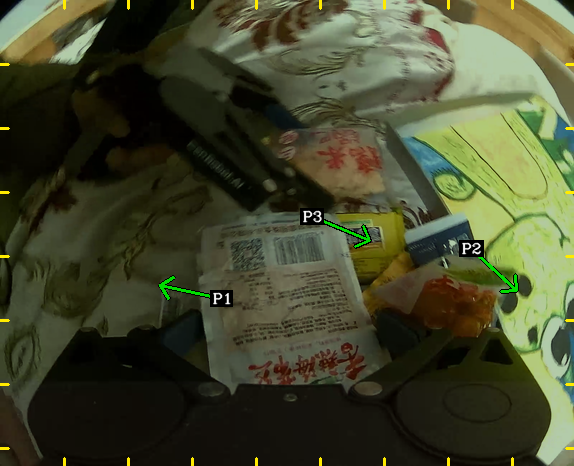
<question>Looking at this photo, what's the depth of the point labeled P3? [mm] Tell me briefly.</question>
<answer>Roughly 178 millimeters.</answer>
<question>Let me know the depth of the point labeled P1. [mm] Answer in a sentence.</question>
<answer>It's about 164 millimeters away.</answer>
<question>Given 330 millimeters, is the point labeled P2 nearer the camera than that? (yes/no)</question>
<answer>Yes.</answer>
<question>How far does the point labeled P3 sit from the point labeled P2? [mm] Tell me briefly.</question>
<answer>About 132 millimeters, straight-line.</answer>
